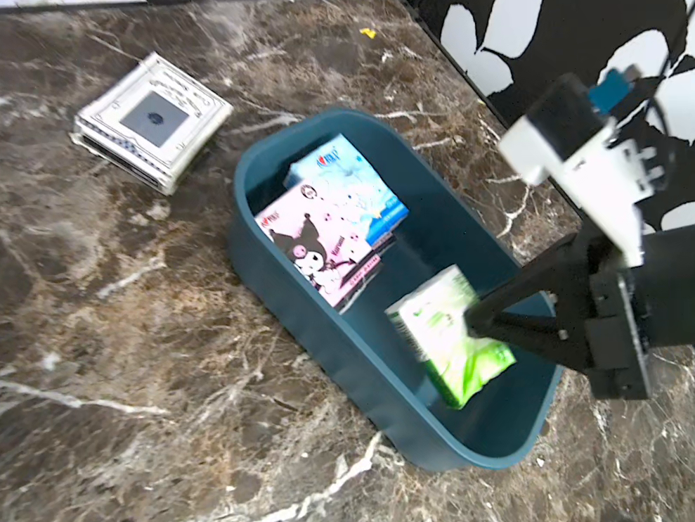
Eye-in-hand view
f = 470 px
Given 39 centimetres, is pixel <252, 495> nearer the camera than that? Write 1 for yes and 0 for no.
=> 1
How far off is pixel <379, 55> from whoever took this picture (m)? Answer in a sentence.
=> The depth of pixel <379, 55> is 0.559 metres.
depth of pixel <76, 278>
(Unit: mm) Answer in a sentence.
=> The camera is separated from pixel <76, 278> by 283 millimetres.
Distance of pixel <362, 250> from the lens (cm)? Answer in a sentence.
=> From the lens, pixel <362, 250> is about 30.6 centimetres away.
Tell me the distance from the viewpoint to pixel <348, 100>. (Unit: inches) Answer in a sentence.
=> Pixel <348, 100> sits 19.2 inches from the camera.
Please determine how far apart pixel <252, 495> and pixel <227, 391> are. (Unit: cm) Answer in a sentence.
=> Taking depth into account, pixel <252, 495> and pixel <227, 391> are 5.7 centimetres apart.
